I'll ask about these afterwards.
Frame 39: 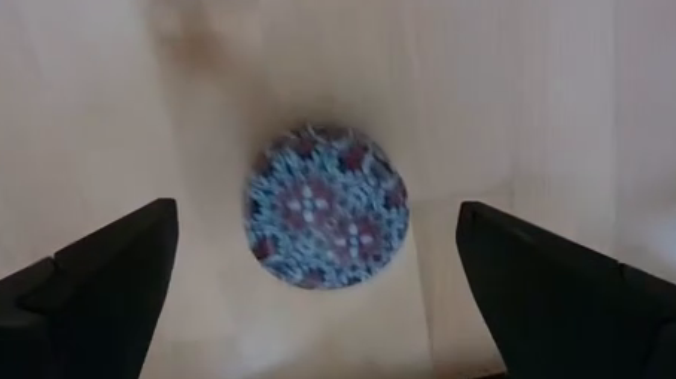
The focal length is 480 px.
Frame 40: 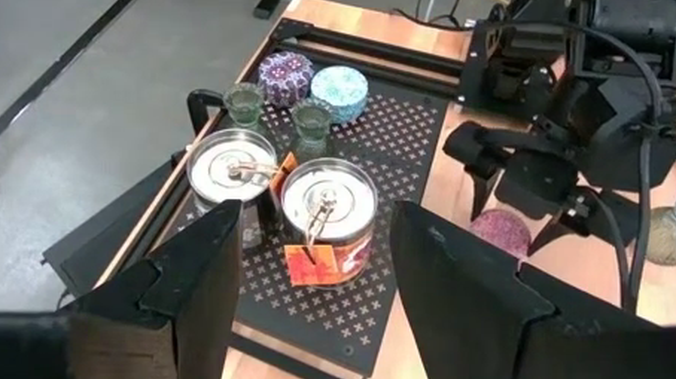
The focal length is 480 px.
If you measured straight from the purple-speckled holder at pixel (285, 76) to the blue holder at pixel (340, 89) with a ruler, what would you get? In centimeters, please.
About 6.4 cm
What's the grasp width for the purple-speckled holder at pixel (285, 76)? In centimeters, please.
About 6.0 cm
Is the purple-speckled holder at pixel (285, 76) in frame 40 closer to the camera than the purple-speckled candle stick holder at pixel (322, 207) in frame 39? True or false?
False
